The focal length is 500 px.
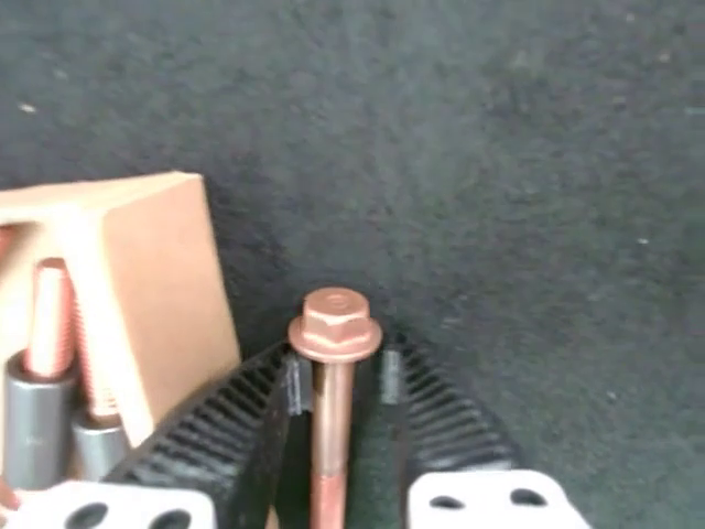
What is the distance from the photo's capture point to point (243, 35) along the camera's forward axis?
0.10 m

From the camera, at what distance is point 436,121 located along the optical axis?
0.11 metres

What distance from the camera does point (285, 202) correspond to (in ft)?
0.39

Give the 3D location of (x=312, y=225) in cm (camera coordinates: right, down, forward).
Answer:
(-0.7, -0.8, 11.9)

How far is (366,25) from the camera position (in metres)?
0.10

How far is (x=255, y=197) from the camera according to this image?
11.8 centimetres

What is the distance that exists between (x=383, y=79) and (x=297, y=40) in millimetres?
19

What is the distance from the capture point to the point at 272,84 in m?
0.11

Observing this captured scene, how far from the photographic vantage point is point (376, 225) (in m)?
0.12

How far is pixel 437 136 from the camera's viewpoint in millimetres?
109

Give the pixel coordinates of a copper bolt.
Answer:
(333, 332)

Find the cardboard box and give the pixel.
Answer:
(155, 277)

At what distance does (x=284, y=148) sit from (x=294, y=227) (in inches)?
0.74

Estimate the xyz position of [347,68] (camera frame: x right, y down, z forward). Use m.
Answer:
(0.001, -0.039, 0.105)
